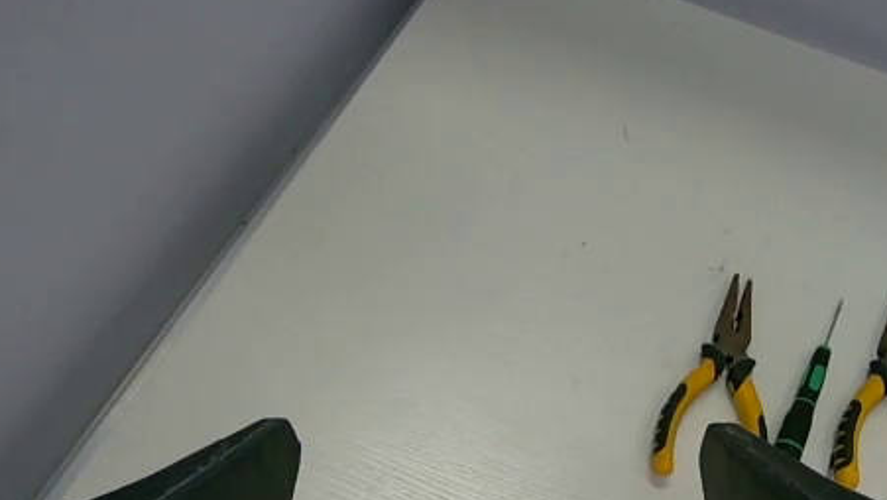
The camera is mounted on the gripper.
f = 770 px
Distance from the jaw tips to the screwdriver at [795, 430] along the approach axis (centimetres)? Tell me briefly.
Approx. 16.9 cm.
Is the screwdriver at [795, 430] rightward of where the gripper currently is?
yes
